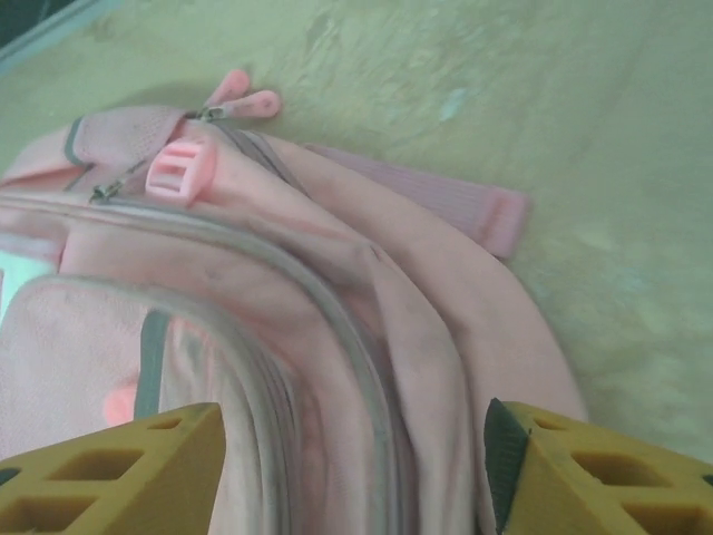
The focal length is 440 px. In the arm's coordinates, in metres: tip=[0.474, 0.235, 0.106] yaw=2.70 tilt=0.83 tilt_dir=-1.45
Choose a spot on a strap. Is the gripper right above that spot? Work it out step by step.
Strap: pixel (468, 205)
Going straight down, the gripper lands at: (433, 404)
Error right in the picture ≈ 0.004 m
Error up in the picture ≈ 0.073 m
Picture right, in the arm's axes = (cos(yaw), sin(yaw)) = (cos(2.70), sin(2.70)) = (-0.904, 0.427)
Picture up, in the arm's axes = (-sin(yaw), cos(yaw)) = (-0.427, -0.904)
Move = error right * picture right + error up * picture up = 0.004 * (-0.904, 0.427) + 0.073 * (-0.427, -0.904) = (-0.035, -0.064) m
New position = tip + move = (0.474, 0.235) + (-0.035, -0.064) = (0.439, 0.171) m
Distance to move = sqrt((-0.035)^2 + (-0.064)^2) = 0.073 m
Lined up (within 0.02 m)? 0.073 >= 0.02, so no
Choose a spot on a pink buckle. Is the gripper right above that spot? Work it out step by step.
Pink buckle: pixel (184, 169)
Going straight down, the gripper lands at: (433, 404)
Error right in the picture ≈ -0.106 m
Error up in the picture ≈ 0.094 m
Picture right, in the arm's axes = (cos(yaw), sin(yaw)) = (cos(2.70), sin(2.70)) = (-0.904, 0.427)
Picture up, in the arm's axes = (-sin(yaw), cos(yaw)) = (-0.427, -0.904)
Move = error right * picture right + error up * picture up = -0.106 * (-0.904, 0.427) + 0.094 * (-0.427, -0.904) = (0.056, -0.130) m
New position = tip + move = (0.474, 0.235) + (0.056, -0.130) = (0.530, 0.105) m
Distance to move = sqrt(0.056^2 + (-0.130)^2) = 0.142 m
Lined up (within 0.02 m)? 0.142 >= 0.02, so no
